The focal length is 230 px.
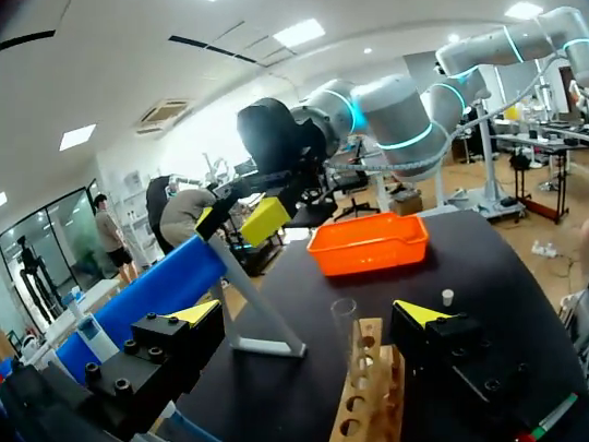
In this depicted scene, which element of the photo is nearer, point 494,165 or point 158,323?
point 158,323

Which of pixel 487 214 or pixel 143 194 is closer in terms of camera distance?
pixel 487 214

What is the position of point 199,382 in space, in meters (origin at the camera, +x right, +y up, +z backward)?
(-0.196, -0.324, -0.354)

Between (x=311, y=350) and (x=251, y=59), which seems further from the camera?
(x=251, y=59)

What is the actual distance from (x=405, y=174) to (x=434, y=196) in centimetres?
283.6

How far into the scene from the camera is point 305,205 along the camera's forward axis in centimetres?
238.3

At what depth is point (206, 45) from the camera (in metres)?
1.941

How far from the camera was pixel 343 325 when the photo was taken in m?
0.175

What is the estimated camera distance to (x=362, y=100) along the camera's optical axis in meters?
0.296

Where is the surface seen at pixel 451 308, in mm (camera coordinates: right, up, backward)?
(284, -162, -332)

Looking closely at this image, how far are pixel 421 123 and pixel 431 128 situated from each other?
0.026 m

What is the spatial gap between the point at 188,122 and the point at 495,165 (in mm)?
6625

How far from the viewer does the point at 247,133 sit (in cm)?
25.0

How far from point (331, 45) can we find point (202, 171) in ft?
13.646

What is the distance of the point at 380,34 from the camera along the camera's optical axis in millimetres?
2574

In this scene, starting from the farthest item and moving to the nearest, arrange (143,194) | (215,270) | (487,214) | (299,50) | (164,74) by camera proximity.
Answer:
(143,194)
(299,50)
(164,74)
(487,214)
(215,270)

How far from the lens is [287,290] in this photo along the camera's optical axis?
22.94 inches

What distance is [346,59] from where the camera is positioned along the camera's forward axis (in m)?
3.657

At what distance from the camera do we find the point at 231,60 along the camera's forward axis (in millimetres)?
2631

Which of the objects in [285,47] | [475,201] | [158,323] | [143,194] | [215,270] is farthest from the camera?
[143,194]

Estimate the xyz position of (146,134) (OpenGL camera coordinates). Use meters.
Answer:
(-3.367, 1.929, -4.205)

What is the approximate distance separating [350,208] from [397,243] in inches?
100.38

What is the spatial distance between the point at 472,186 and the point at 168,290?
3.503 meters
